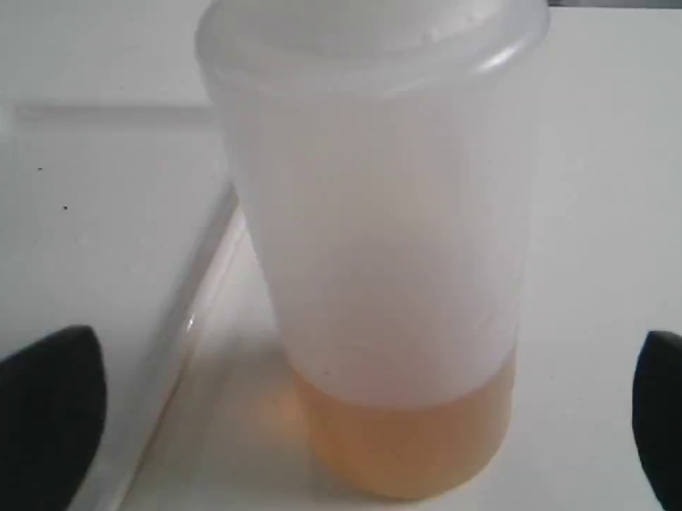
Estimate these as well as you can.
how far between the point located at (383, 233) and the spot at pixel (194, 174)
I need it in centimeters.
23.3 cm.
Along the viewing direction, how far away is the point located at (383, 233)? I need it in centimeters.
12.7 cm.
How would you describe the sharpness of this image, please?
Rather soft and slightly blurry
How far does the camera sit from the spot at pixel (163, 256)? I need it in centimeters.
29.9 cm.
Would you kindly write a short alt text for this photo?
A translucent plastic container with a little amber liquid at the bottom stands on a white surface between two dark gripper tips.
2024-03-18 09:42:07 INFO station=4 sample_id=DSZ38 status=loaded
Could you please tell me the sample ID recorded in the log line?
DSZ38
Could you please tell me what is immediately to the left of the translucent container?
A white raised edge or rim
